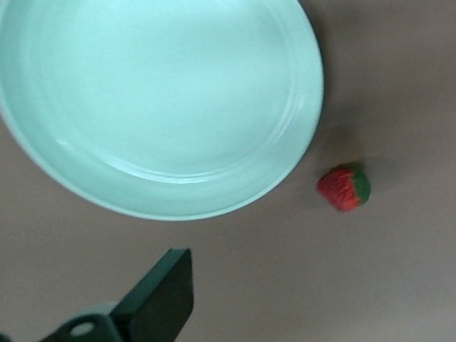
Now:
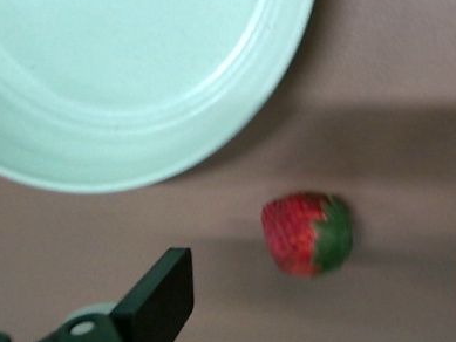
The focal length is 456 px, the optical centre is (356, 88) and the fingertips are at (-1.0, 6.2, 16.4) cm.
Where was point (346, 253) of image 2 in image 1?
[371, 190]
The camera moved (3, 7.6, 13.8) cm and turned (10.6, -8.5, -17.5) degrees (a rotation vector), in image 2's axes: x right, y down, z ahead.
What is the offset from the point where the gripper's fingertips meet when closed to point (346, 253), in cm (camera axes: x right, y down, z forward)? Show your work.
Match in image 1: (371, 190)
Lens distortion: small
With the camera's turn undone = (371, 190) rotated by (-10.6, 8.5, 17.5) degrees = (394, 295)
Disparity in x = 394 - 346 = 48 px
Pixels from centre = 394 - 356 = 38 px
Depth = (focal length * move right - pixels from centre * move ahead) / disparity = (456 * 3 - 38 * 13.8) / 48 = (1368 - 524.4) / 48 = 843.6 / 48 = 17.6 cm
Right of the camera = (x - centre x) * depth / focal length = (346 - 356) * 17.6 / 456 = -0.4 cm
Down from the camera = (y - centre y) * depth / focal length = (253 - 88) * 17.6 / 456 = 6.4 cm
From the fingertips = (right, down, depth) - fingertips = (-0.4, 6.4, 17.6) - (-1.0, 6.2, 16.4) = (0.6, 0.2, 1.2) cm
Would the fingertips close on that exact spot? maybe
